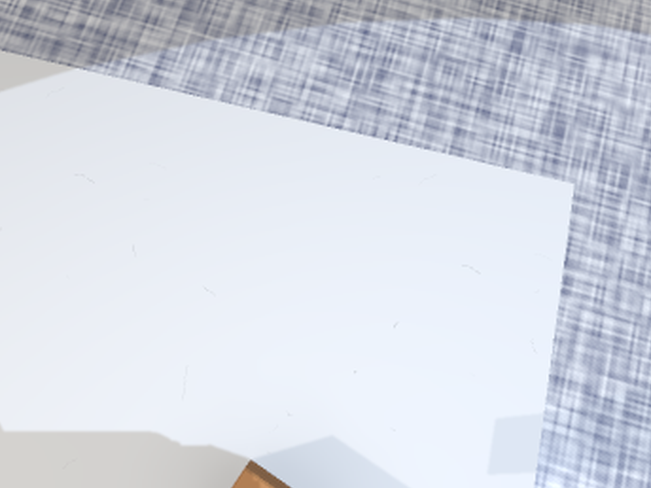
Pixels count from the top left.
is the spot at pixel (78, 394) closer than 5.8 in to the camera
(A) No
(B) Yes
(A) No
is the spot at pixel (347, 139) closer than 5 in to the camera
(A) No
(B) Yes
(A) No
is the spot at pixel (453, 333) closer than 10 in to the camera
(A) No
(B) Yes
(B) Yes
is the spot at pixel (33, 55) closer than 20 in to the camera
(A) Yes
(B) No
(A) Yes
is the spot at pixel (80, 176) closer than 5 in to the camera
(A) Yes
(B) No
(B) No
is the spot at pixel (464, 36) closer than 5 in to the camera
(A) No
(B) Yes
(A) No
